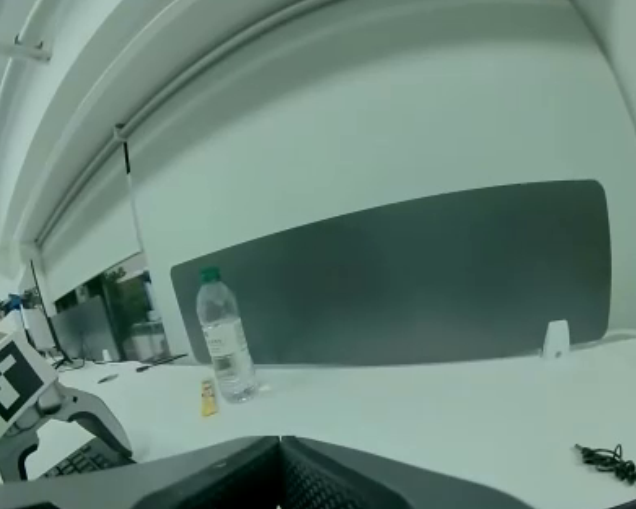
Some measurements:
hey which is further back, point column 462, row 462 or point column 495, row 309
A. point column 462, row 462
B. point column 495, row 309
B.
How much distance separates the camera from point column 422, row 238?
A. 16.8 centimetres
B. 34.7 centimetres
B.
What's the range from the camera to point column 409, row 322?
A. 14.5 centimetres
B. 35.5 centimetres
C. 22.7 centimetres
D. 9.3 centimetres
B.
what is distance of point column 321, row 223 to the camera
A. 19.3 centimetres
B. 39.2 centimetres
B.
